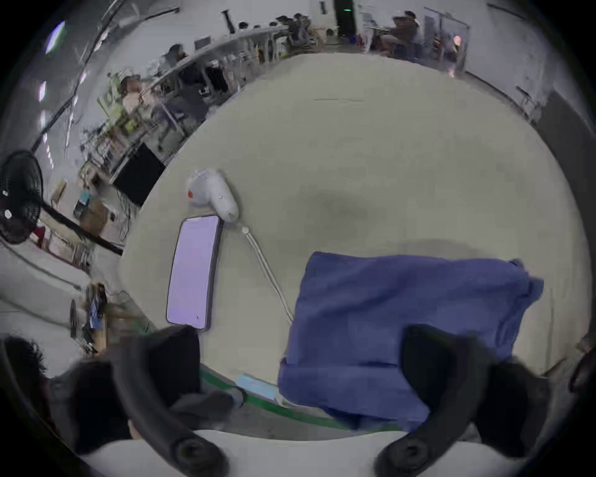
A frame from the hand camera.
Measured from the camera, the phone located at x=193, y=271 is 221 millimetres away.
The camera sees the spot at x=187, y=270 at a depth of 224 millimetres.
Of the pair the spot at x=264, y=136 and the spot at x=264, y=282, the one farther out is the spot at x=264, y=136.
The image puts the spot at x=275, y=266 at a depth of 208 millimetres.
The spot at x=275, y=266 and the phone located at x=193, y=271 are 123 millimetres apart.
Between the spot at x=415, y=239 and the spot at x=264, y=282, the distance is 190 millimetres.
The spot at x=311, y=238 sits 212 millimetres from the camera.
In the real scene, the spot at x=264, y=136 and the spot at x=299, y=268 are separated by 281 millimetres, point to point.
